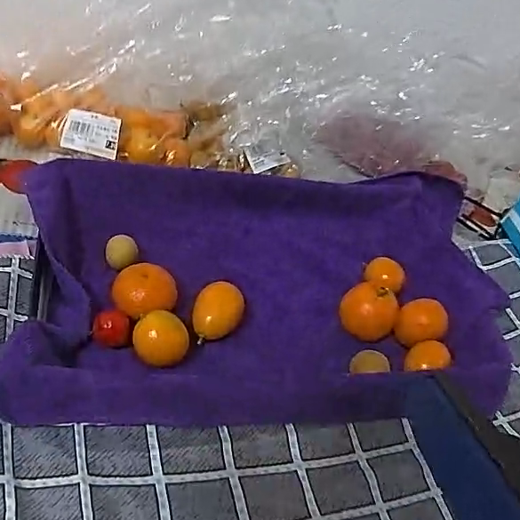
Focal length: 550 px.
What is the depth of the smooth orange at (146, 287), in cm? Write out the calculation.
Actual size ≈ 4.1 cm
Endpoints: (111, 296), (174, 281)
Size in the image = √((174 - 111)² + (296 - 281)²) = 65 px
Depth = focal length · actual size / size in the image = 550 · 4.1 / 65 = 34.7 cm
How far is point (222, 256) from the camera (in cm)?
42.1
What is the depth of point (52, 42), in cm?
46.4
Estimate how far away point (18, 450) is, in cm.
27.2
